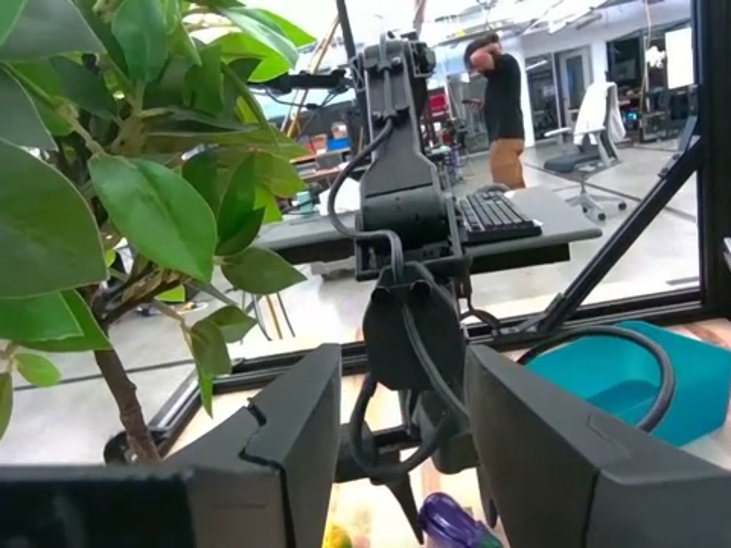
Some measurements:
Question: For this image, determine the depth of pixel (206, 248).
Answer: Estimated at 15.7 centimetres.

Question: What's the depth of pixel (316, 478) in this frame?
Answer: It's about 7.5 centimetres away.

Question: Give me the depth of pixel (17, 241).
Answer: 9.5 centimetres from the camera.

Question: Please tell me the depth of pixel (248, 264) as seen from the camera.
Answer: 20.8 centimetres.

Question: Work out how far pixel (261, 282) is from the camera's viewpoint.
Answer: 20.6 centimetres.

